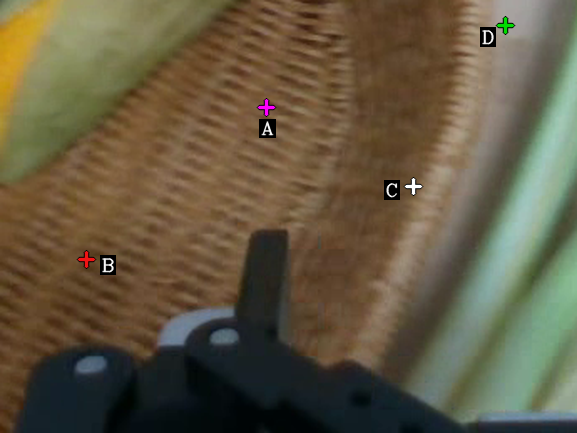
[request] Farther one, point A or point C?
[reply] point A
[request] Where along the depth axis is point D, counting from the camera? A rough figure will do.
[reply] 345mm
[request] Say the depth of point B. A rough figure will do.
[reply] 342mm
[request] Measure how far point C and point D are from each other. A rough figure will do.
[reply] 109mm
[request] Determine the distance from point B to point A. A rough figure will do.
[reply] 79mm
